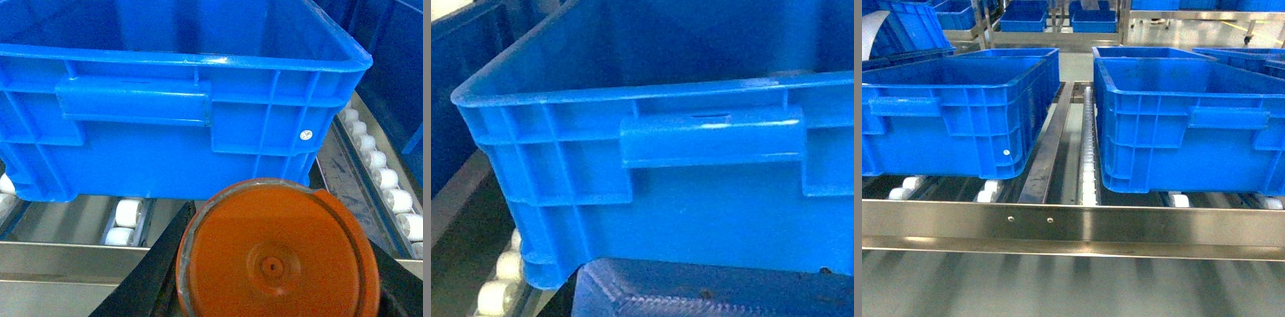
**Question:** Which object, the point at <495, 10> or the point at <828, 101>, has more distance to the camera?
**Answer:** The point at <495, 10> is the more distant one.

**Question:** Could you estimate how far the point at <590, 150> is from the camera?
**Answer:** The depth is 0.285 m.

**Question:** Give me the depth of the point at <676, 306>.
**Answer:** Estimated at 0.063 m.

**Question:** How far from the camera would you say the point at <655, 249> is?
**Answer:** Roughly 0.326 m from the viewpoint.

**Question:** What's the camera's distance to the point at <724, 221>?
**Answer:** Close to 0.301 m.

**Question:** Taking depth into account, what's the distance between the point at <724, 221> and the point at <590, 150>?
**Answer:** I'd say 0.098 m.

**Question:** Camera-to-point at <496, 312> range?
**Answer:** 0.370 m.

